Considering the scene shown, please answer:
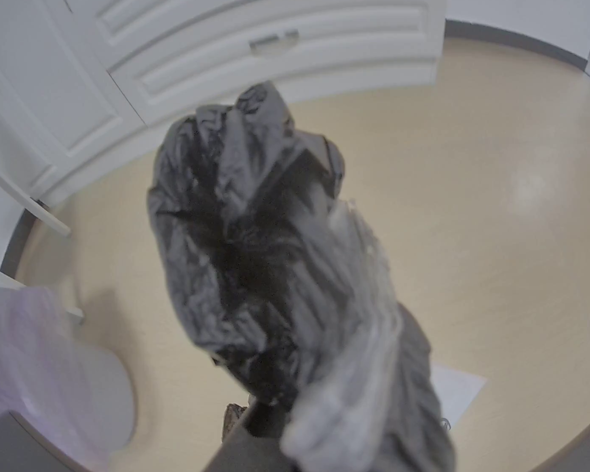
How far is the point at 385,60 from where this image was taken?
1.370 feet

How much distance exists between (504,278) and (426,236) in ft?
0.41

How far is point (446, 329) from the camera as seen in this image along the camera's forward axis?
0.698ft

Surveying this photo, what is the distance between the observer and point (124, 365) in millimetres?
283

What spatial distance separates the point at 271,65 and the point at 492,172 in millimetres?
509

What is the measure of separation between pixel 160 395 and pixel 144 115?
2.104 feet

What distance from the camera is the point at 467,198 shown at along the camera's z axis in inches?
11.23

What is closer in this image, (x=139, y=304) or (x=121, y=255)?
(x=139, y=304)

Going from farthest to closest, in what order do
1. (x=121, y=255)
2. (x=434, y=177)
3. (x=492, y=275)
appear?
(x=121, y=255) > (x=434, y=177) > (x=492, y=275)

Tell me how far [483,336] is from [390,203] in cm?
22.4

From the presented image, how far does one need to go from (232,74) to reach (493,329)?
67.5cm

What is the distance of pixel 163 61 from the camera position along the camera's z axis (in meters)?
0.38

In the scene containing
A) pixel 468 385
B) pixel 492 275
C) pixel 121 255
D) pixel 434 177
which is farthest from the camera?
pixel 121 255

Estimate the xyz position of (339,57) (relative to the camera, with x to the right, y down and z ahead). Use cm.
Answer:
(9.7, -41.1, 41.3)

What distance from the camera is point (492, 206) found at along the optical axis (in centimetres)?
26.7

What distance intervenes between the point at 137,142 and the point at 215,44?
385mm

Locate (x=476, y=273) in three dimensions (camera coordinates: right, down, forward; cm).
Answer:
(23.8, 4.9, 23.2)

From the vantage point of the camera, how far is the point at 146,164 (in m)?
0.57

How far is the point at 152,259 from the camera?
1.230 ft

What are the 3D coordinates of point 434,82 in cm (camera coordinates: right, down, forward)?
(37.5, -42.4, 46.0)

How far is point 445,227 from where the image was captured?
10.75 inches

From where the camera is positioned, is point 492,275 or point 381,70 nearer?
point 492,275

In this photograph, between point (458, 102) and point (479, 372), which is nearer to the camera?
point (479, 372)
